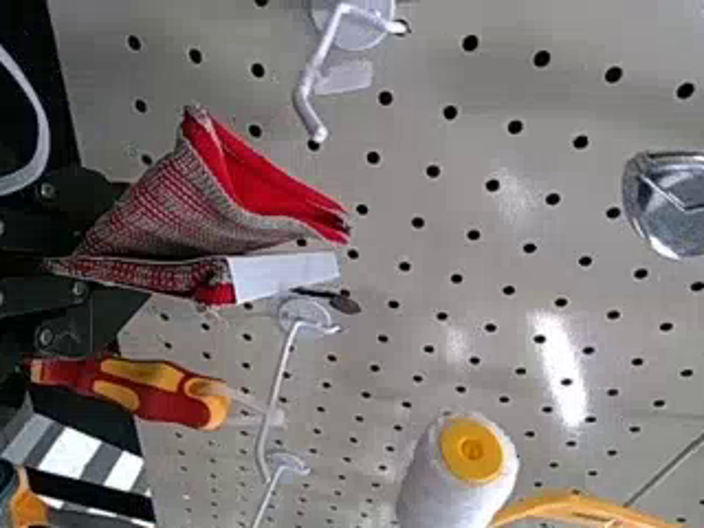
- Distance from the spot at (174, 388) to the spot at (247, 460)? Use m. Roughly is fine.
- Estimated: 0.22 m.
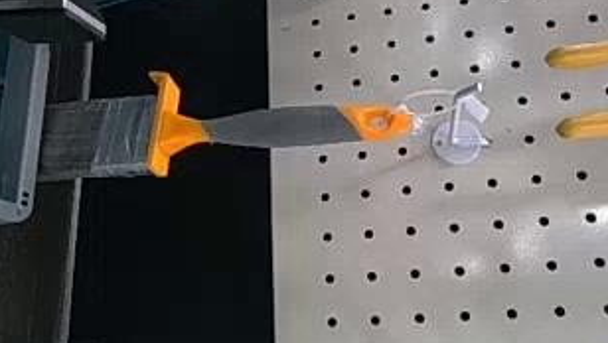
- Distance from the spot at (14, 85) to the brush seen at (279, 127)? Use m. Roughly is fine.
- Estimated: 0.18 m.
